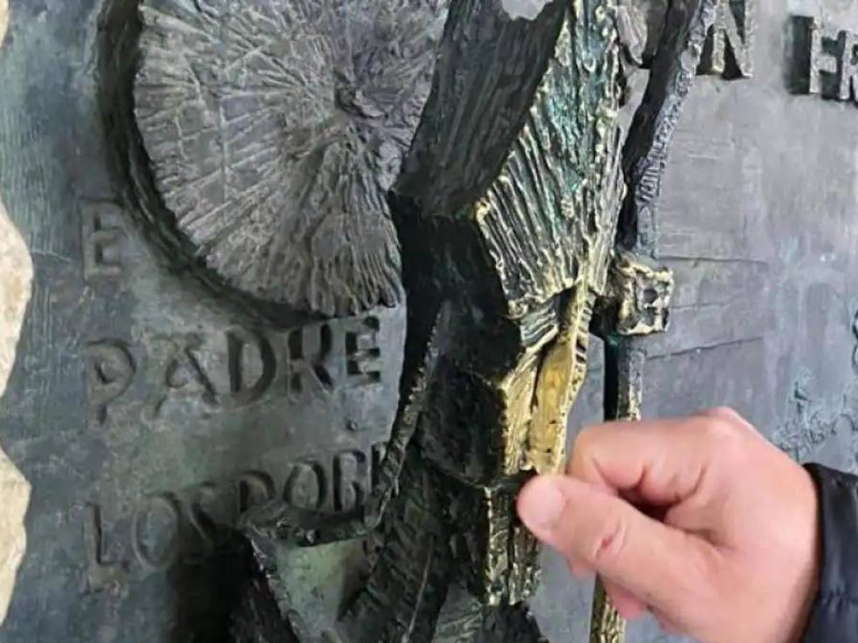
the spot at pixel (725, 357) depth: 1.15 meters.
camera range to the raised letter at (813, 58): 1.15 meters.
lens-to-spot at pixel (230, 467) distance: 0.85 meters.
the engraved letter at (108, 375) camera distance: 0.81 meters.
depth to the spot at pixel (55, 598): 0.80 meters.
